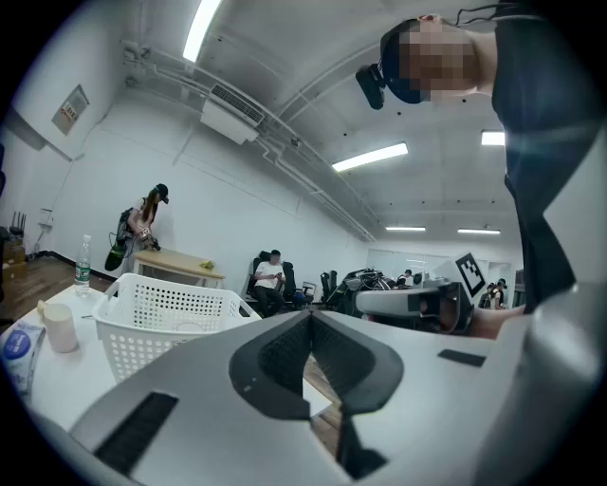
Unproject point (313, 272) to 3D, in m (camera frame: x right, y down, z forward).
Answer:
(0.200, 0.839, 3.812)

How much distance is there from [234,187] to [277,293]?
200.5cm

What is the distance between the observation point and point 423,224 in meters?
4.331

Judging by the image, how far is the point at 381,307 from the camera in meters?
0.145

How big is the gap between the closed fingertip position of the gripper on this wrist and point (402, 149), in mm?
2207

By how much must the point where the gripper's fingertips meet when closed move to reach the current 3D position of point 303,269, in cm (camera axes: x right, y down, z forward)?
(-8.3, 63.1, 344.4)

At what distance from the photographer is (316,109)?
74.56 inches

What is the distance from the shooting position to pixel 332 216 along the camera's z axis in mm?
4240

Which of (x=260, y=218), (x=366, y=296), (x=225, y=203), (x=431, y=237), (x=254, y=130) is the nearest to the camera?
(x=366, y=296)

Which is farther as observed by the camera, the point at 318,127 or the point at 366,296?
the point at 318,127

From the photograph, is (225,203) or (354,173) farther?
(354,173)

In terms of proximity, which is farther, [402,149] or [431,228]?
[431,228]

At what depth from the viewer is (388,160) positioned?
2.568m

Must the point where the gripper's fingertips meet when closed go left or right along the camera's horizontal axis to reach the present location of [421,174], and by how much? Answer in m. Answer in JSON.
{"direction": "right", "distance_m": 2.562}

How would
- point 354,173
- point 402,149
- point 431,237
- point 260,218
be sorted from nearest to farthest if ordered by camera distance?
point 402,149
point 260,218
point 354,173
point 431,237

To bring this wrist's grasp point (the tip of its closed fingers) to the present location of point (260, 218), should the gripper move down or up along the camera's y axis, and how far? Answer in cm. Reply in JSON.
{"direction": "up", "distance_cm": 50.5}

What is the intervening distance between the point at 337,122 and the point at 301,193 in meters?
1.721

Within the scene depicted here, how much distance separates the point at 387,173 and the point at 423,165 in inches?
32.95

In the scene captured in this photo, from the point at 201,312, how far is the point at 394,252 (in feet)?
18.512

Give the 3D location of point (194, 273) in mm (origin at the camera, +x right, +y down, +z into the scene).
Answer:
(-1142, 330, 1244)

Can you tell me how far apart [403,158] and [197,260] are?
407.3 centimetres

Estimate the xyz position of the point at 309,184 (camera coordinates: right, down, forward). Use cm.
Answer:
(7.7, -122.1, 293.7)

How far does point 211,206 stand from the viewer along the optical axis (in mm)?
2082

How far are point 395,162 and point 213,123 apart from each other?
3493mm

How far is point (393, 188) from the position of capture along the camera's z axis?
3.375m

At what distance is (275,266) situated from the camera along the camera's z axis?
2620 mm

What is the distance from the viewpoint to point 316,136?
2494mm
